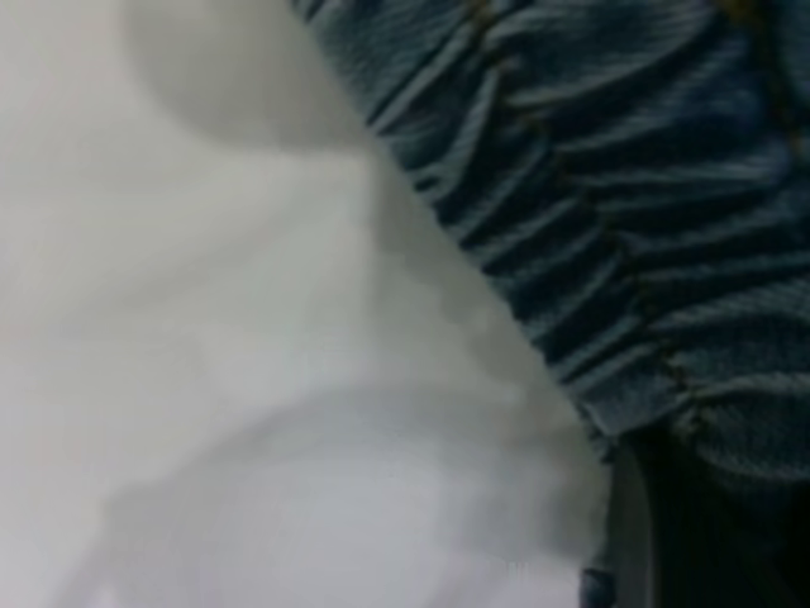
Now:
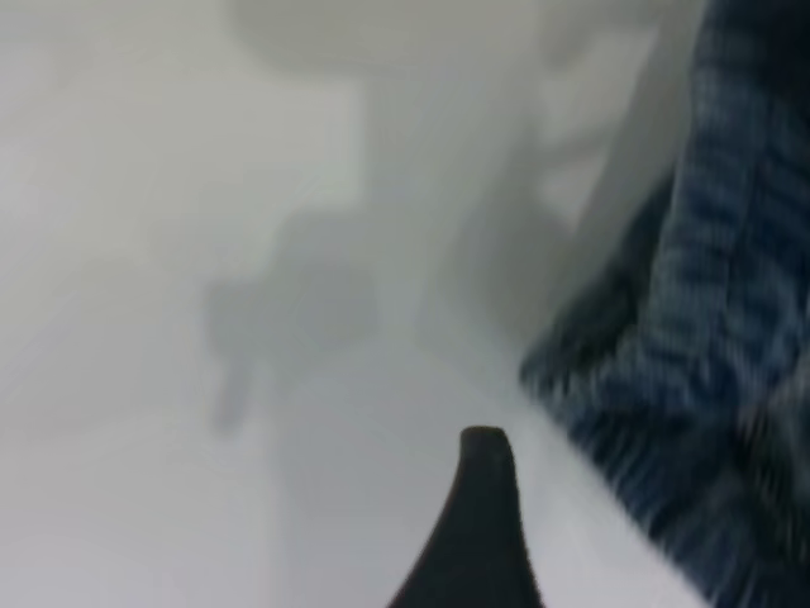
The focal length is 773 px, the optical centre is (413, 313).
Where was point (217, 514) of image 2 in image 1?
out of view
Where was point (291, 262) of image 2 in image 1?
out of view
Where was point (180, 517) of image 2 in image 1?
out of view
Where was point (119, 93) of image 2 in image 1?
out of view
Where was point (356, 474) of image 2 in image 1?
out of view
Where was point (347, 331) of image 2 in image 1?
out of view
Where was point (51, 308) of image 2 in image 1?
out of view
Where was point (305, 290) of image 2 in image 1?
out of view
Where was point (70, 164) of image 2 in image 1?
out of view
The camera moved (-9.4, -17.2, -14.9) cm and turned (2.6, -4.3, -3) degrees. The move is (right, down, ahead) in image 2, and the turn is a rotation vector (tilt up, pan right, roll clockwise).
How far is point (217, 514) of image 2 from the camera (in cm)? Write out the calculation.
Match in image 1: out of view, so can't triangulate
Depth ~ 22.7 cm
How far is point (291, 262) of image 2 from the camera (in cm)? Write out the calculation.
Match in image 1: out of view, so can't triangulate
Depth ~ 21.4 cm
